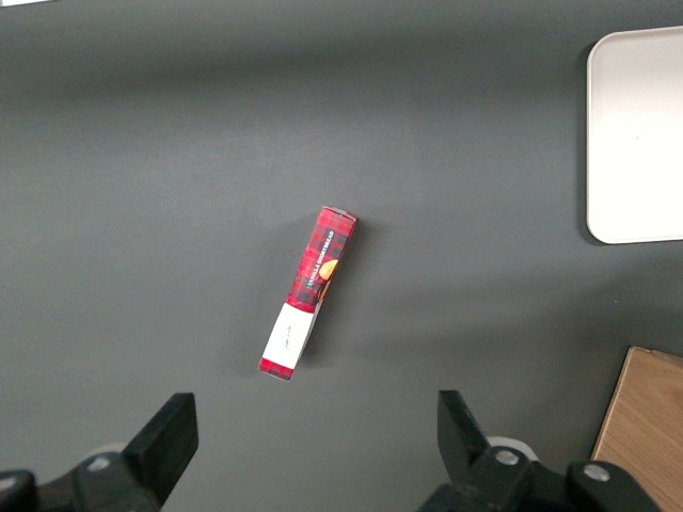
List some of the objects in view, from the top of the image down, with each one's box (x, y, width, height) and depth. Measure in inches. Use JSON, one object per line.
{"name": "white plastic tray", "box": [587, 27, 96, 216], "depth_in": 20.4}
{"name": "red plaid box", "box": [259, 207, 97, 174], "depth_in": 19.0}

